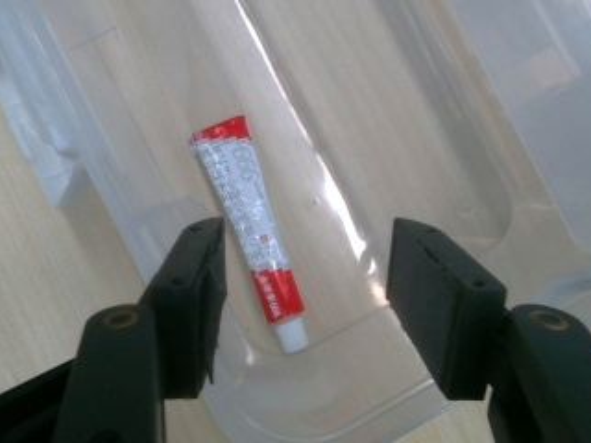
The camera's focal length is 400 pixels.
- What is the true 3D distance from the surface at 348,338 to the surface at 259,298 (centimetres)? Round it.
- 6 centimetres
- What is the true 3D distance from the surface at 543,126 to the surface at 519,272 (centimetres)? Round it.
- 9 centimetres
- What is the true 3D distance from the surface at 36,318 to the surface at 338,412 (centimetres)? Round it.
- 18 centimetres
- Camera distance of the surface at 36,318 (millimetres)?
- 212 millimetres
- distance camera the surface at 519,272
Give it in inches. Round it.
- 10 inches
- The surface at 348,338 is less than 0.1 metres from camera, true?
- no
